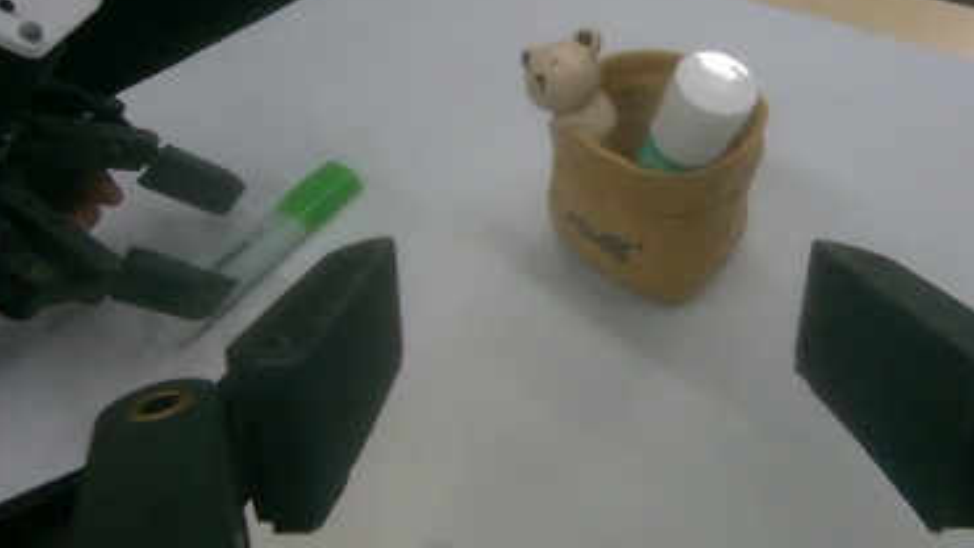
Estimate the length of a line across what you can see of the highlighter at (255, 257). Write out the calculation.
Physical span ≈ 2.0 cm
Edges: (240, 240), (268, 272)
Apparent span = √((268 - 240)² + (272 - 240)²) = 43 px
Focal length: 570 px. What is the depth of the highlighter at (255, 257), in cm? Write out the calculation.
Distance from the camera = focal length × physical span / apparent span = 570 × 2.0 / 43 = 26.5 cm
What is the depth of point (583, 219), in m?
0.230
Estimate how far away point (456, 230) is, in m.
0.286
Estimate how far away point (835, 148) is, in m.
0.291
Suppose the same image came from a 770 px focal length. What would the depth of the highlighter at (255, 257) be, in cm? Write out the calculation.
Distance from the camera = focal length × physical span / apparent span = 770 × 2.0 / 43 = 35.8 cm
